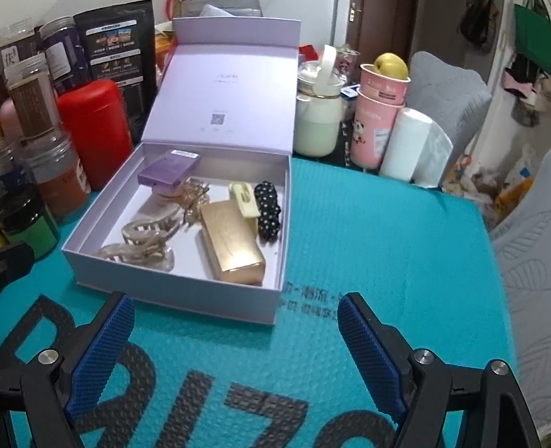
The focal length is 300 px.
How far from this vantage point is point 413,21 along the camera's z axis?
2.740 meters

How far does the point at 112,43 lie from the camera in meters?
0.360

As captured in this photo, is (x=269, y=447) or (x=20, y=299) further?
(x=20, y=299)

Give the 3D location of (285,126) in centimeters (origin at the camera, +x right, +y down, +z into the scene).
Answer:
(1.6, -13.9, 40.8)

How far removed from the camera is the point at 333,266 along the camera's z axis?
0.340m

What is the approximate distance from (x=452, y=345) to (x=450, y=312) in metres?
0.045

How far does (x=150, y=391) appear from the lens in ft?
0.694

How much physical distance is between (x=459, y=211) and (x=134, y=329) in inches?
19.54

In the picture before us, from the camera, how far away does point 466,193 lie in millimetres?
1703

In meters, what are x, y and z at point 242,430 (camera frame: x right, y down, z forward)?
(-0.021, 0.171, 0.201)

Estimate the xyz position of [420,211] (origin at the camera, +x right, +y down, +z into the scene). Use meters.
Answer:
(0.226, -0.016, 0.420)

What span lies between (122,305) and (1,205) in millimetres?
320

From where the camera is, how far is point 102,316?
3.39 inches

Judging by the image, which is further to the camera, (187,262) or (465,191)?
(465,191)

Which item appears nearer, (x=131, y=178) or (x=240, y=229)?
(x=240, y=229)

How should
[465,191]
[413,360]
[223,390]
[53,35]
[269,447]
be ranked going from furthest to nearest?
[465,191] → [53,35] → [223,390] → [269,447] → [413,360]

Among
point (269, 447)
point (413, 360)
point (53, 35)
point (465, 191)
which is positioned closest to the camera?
point (413, 360)

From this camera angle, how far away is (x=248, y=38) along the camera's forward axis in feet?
1.462

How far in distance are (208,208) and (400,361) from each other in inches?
11.12

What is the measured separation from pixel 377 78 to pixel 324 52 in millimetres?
91

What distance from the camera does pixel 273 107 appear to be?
0.415 m

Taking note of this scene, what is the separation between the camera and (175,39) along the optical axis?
1.446 ft

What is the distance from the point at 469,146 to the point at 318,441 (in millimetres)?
2092
